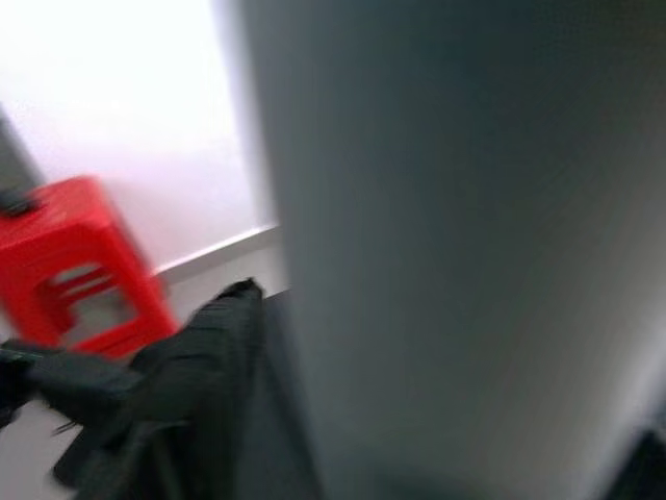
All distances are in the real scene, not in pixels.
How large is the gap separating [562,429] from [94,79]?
104.1 cm

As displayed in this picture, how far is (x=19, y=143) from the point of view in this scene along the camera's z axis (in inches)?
34.35

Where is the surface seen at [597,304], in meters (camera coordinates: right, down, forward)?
(0.035, 0.007, 0.053)

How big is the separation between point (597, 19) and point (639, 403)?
0.06m

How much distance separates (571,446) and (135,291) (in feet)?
3.12

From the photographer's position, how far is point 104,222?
0.83 metres

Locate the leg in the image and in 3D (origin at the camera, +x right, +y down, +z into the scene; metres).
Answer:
[459, 251], at (0.017, 0.001, 0.053)

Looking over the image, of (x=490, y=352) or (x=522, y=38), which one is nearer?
(x=522, y=38)

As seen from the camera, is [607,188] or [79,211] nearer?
[607,188]

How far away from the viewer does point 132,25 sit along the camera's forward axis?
86.1 centimetres

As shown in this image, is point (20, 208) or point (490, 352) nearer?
point (490, 352)

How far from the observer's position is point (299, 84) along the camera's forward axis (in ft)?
0.16

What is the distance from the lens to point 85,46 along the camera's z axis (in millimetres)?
846

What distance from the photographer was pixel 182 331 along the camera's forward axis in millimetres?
80

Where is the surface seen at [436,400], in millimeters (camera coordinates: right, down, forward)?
(18, 26, 69)

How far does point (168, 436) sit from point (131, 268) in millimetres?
909

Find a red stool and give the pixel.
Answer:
(72, 272)

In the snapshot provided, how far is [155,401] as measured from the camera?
0.214 feet

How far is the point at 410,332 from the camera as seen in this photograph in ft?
0.20
